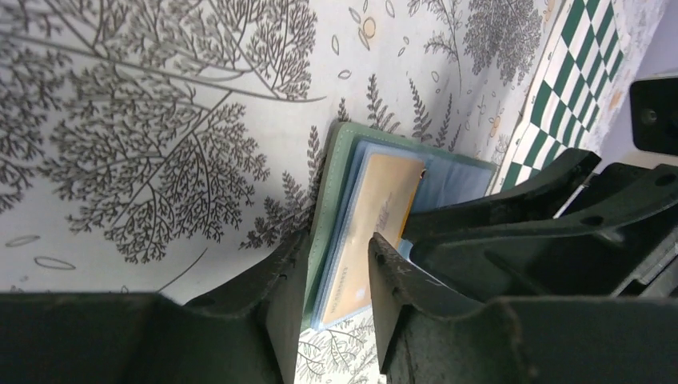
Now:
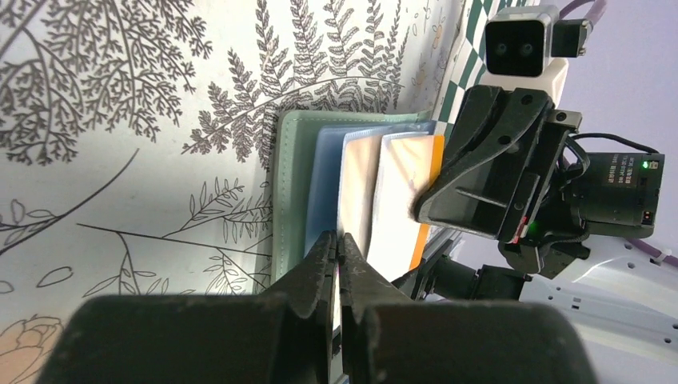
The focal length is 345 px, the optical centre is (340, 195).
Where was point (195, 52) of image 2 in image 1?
[256, 178]
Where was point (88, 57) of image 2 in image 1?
[182, 193]
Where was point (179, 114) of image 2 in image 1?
[239, 222]
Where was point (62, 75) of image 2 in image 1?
[165, 206]
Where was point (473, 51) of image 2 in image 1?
[541, 132]
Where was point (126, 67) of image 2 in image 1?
[206, 195]
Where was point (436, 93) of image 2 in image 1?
[495, 173]
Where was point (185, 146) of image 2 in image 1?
[242, 244]
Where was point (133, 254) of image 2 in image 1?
hidden
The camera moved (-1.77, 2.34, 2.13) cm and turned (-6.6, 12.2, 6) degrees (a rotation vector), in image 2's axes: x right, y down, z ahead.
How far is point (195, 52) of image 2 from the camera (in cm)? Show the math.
In image 1: (256, 178)
Lens distortion: small
With the camera's turn undone = (256, 178) rotated by (6.6, -12.2, -6) degrees = (167, 149)
Disparity in y = 149 − 52 = 97 px
Pixels from centre = 149 − 195 = -46 px
Depth = (focal length × move down − pixels from centre × move ahead) / disparity = (345 × 2.34 − (-46) × 2.13) / 97 = (807.3 − (-97.98)) / 97 = 905.28 / 97 = 9.3 cm
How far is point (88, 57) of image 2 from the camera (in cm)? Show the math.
In image 1: (182, 193)
Lens distortion: small
With the camera's turn undone = (182, 193) rotated by (6.6, -12.2, -6) degrees = (79, 173)
Disparity in y = 173 − 57 = 116 px
Pixels from centre = 173 − 195 = -22 px
Depth = (focal length × move down − pixels from centre × move ahead) / disparity = (345 × 2.34 − (-22) × 2.13) / 116 = (807.3 − (-46.86)) / 116 = 854.16 / 116 = 7.4 cm
